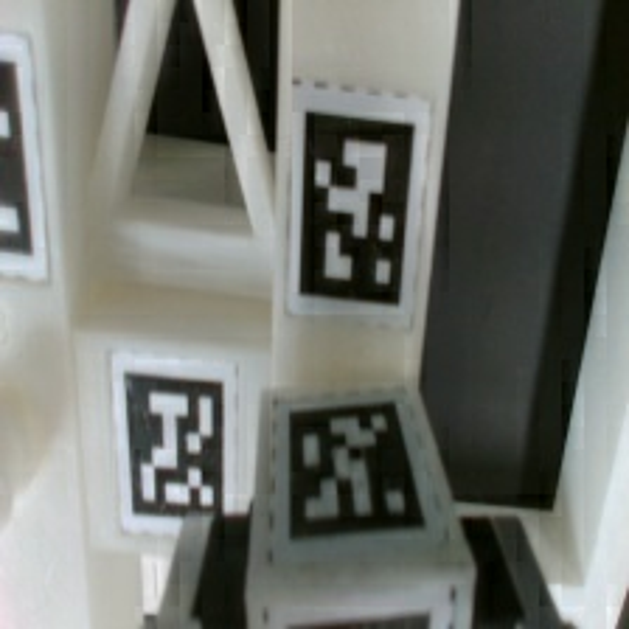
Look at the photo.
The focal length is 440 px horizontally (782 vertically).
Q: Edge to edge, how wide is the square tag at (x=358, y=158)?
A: 2.8 cm
